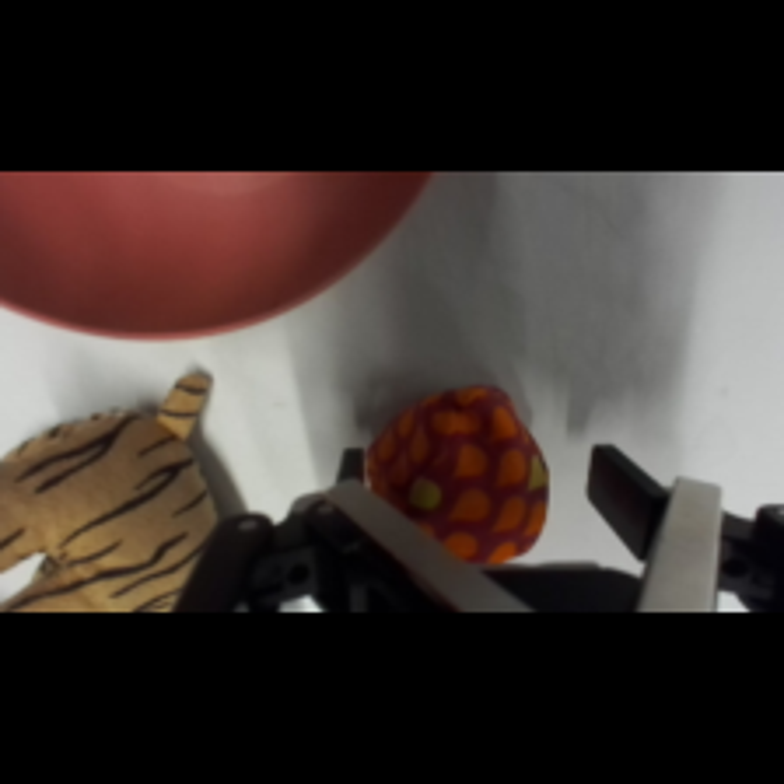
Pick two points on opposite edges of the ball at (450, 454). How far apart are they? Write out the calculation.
Actual size ≈ 5.8 cm
Endpoints: (406, 409), (534, 538)
Size in the image = sqrt((534 - 406)^2 + (538 - 409)^2) = 182 px
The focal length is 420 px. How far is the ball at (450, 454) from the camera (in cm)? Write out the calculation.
Distance from the camera = focal length * actual size / size in the image = 420 * 5.8 / 182 = 13.4 cm
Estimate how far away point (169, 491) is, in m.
0.153
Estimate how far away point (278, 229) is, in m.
0.134
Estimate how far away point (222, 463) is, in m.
0.184
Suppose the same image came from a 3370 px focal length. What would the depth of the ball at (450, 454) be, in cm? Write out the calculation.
Distance from the camera = focal length * actual size / size in the image = 3370 * 5.8 / 182 = 107.4 cm
